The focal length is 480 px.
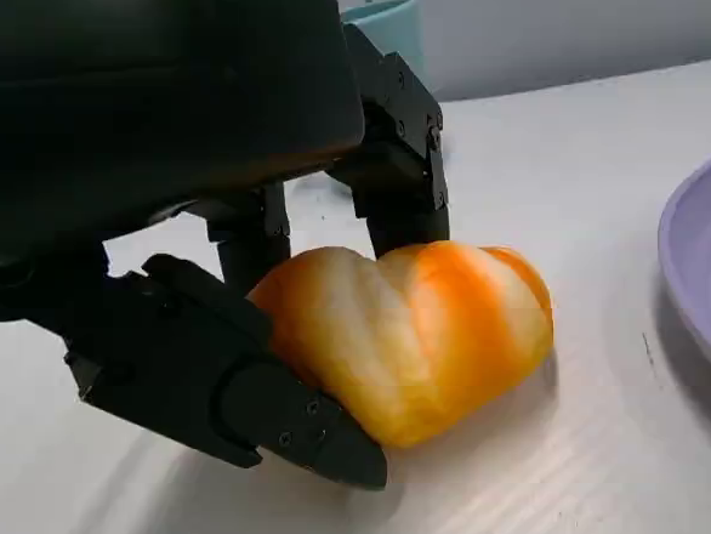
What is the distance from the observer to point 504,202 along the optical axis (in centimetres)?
24.6

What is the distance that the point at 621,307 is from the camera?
0.544ft

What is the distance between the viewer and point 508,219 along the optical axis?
0.761 feet

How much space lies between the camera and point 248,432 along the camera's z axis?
92 mm

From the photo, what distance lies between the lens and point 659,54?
0.350 meters

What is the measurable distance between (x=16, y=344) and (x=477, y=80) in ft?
1.286

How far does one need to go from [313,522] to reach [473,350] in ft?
0.225

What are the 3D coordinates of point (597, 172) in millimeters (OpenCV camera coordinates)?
(126, -49, 244)

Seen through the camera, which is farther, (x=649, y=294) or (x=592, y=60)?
(x=592, y=60)

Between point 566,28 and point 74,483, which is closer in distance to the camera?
point 74,483

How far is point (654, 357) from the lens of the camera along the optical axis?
14.5cm

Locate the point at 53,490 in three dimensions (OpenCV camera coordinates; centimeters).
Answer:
(-11.0, 8.2, 17.5)

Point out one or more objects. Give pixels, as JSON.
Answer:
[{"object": "bread", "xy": [414, 330]}]

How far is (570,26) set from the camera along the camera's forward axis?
36.1 cm

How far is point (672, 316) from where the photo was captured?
156 mm

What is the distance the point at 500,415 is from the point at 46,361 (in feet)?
0.757

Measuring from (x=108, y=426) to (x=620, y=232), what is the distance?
8.96 inches

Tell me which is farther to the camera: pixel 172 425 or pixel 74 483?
pixel 74 483
